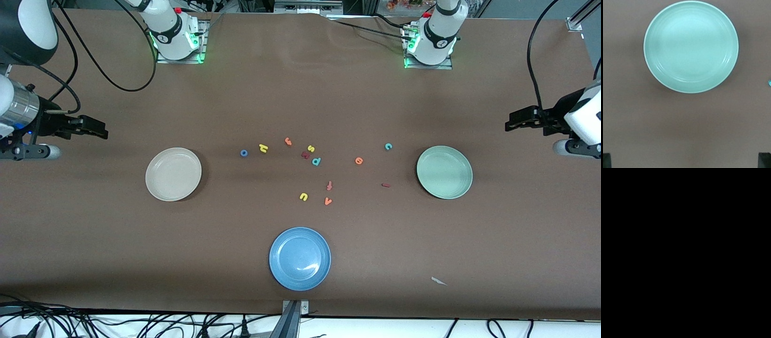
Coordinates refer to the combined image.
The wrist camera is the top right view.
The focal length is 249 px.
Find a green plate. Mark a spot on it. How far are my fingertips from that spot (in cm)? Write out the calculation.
Where the fingertips would meet: pixel (685, 158), depth ≈ 16.4 cm
Green plate: pixel (691, 47), depth ≈ 54.2 cm
Forward = object depth − fingertip depth = 54.2 − 16.4 = 37.8 cm
Right of the fingertips ≈ -1.0 cm
Down from the fingertips ≈ -10.0 cm
Total distance = √(forward² + right² + down²) = √(37.8² + (-1.0)² + (-10.0)²) = 39.1 cm
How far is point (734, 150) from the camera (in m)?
0.629
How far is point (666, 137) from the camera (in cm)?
60.3
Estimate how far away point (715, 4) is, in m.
0.523
